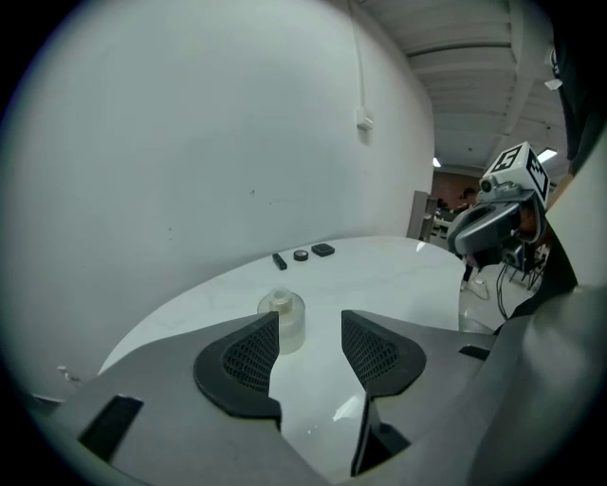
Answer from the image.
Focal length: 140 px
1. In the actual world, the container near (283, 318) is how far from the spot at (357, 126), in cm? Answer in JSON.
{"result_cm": 79.8}
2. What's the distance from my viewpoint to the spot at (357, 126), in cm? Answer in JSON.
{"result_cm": 54.7}
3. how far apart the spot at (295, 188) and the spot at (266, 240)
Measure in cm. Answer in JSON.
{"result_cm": 20.5}
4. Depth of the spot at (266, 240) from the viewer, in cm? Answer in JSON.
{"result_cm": 47.2}
